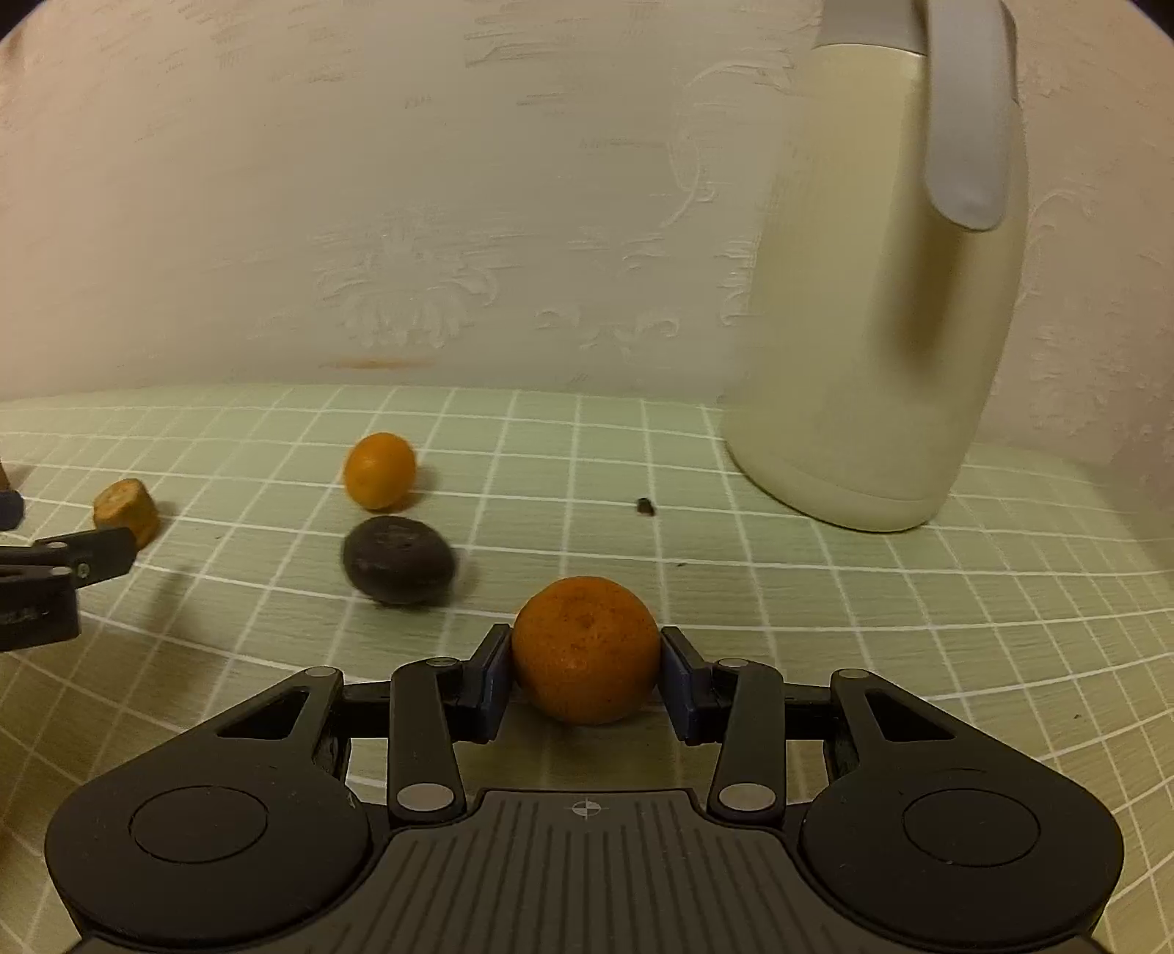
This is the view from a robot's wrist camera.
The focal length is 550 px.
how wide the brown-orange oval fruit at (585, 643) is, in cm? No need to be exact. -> 4cm.
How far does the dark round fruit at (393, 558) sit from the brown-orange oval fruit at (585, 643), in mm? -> 89mm.
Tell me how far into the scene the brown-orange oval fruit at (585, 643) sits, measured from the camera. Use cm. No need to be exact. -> 12cm.
